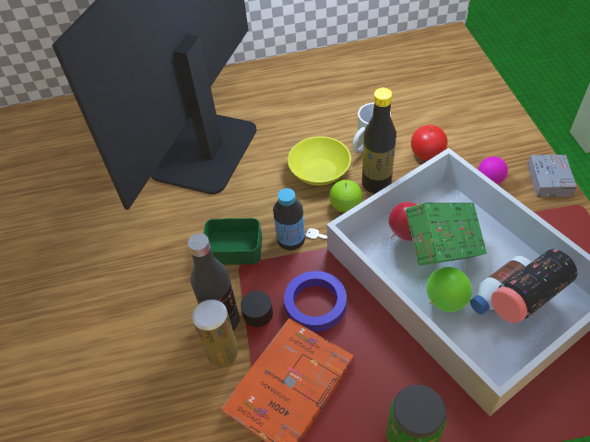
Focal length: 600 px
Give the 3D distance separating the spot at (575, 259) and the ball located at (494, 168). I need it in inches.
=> 9 in
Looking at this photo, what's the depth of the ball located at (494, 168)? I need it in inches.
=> 46 in
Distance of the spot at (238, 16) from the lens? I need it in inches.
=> 51 in
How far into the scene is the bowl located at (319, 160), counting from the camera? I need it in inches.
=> 50 in
